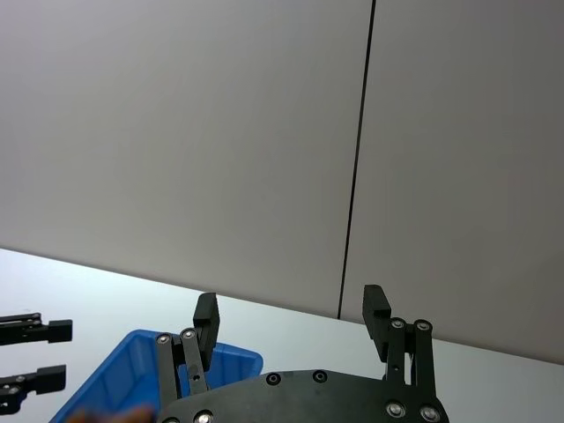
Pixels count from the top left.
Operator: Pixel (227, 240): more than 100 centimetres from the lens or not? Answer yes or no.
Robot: No
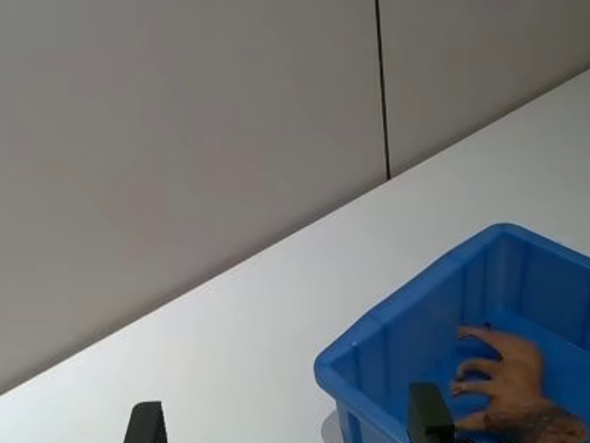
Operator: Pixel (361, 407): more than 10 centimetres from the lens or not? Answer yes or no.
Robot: Yes
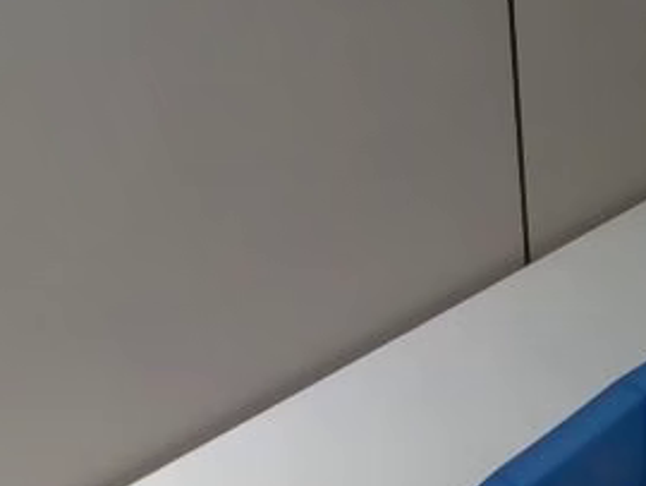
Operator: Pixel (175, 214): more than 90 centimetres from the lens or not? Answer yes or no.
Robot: No
